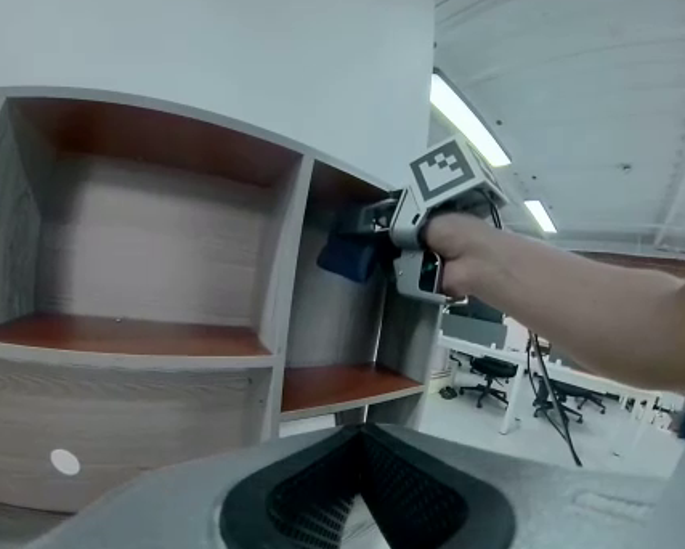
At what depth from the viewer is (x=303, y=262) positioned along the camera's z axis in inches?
15.38

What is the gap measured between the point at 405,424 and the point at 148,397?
413 mm

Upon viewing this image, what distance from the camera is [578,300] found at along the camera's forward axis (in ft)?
0.471

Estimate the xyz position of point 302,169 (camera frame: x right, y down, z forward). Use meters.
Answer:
(-0.041, -0.106, 0.238)

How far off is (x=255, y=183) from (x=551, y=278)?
14.15 inches

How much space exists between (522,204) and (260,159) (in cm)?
423.0

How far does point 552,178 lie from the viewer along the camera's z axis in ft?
8.126

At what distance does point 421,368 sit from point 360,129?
1.506 feet

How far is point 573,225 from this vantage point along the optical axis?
3.454 meters

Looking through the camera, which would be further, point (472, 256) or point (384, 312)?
point (384, 312)

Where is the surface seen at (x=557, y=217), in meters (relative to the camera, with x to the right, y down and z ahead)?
(3.809, -1.150, 3.419)

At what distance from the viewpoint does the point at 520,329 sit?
6.313 ft

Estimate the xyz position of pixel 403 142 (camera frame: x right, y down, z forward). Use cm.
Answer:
(13.1, -30.2, 51.1)

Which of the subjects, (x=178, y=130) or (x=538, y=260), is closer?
(x=538, y=260)

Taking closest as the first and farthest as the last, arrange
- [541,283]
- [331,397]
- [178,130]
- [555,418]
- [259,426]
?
[541,283], [178,130], [259,426], [331,397], [555,418]

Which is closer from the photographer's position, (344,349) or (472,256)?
(472,256)

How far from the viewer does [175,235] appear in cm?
28.6

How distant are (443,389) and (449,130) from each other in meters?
3.046

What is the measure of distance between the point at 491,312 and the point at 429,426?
131.3 cm

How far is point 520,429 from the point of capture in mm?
1795

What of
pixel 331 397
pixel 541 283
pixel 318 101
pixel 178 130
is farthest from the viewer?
pixel 318 101

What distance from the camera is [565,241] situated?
3918 millimetres

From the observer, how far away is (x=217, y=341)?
9.69 inches
